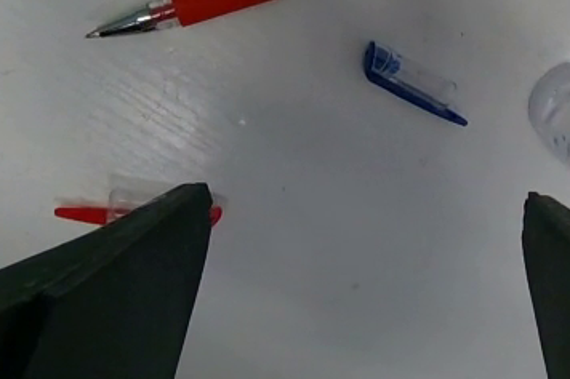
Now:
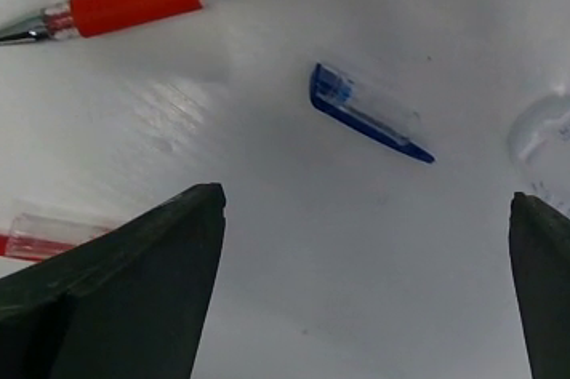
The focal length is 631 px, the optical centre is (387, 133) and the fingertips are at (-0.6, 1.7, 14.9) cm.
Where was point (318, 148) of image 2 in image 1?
[371, 117]
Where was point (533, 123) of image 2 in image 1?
[550, 89]
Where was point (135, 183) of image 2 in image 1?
[213, 156]
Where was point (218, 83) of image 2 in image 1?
[288, 63]
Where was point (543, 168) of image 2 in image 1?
[561, 125]
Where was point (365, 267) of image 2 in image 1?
[409, 223]
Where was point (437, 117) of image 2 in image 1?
[470, 85]
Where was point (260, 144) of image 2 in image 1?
[321, 116]
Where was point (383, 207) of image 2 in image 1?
[425, 167]
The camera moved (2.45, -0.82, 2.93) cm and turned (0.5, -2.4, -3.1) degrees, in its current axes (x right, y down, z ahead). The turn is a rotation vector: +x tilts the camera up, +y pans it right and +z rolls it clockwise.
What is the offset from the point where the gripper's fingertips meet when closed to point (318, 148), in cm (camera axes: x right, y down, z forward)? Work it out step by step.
In image 1: (371, 117)
Lens distortion: small
Corrected for the turn = (371, 117) rotated by (-0.5, 2.4, 3.1) degrees = (398, 122)
Disparity in x = 398 − 318 = 80 px
Pixels from centre = 398 − 387 = 11 px
Depth = (focal length × move right − pixels from centre × move ahead) / disparity = (631 × 2.45 − 11 × 2.93) / 80 = (1545.95 − 32.23) / 80 = 1513.72 / 80 = 18.9 cm
Right of the camera = (x − centre x) × depth / focal length = (318 − 387) × 18.9 / 631 = -2.1 cm
Down from the camera = (y − centre y) × depth / focal length = (148 − 133) × 18.9 / 631 = 0.4 cm
Offset = (right, down, depth) − fingertips = (-2.1, 0.4, 18.9) − (-0.6, 1.7, 14.9) = (-1.5, -1.3, 4.0) cm
Would the fingertips close on that exact spot? no
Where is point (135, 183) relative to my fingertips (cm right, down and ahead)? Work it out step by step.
In image 1: (213, 156)
Lens distortion: small
Corrected for the turn = (213, 156) rotated by (-0.5, 2.4, 3.1) degrees = (240, 153)
Disparity in x = 240 − 135 = 105 px
Pixels from centre = 240 − 387 = -147 px
Depth = (focal length × move right − pixels from centre × move ahead) / disparity = (631 × 2.45 − (-147) × 2.93) / 105 = (1545.95 − (-430.71)) / 105 = 1976.66 / 105 = 18.8 cm
Right of the camera = (x − centre x) × depth / focal length = (135 − 387) × 18.8 / 631 = -7.5 cm
Down from the camera = (y − centre y) × depth / focal length = (183 − 133) × 18.8 / 631 = 1.5 cm
Offset = (right, down, depth) − fingertips = (-7.5, 1.5, 18.8) − (-0.6, 1.7, 14.9) = (-6.9, -0.2, 3.9) cm
Would the fingertips close on that exact spot? no
